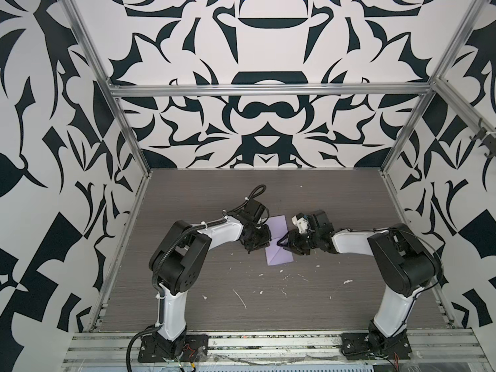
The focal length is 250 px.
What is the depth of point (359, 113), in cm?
106.7
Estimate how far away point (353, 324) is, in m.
0.81
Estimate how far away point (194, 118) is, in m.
1.07
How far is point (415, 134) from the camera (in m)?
1.07
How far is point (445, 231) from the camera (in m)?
0.88
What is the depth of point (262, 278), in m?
0.90
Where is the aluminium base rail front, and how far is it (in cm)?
(84, 349), 76.5 cm
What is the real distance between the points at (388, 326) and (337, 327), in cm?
21.1
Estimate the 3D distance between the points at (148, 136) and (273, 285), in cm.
83.7
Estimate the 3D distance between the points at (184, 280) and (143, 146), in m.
0.86
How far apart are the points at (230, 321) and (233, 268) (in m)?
0.17
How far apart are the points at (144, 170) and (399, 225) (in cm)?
113.3
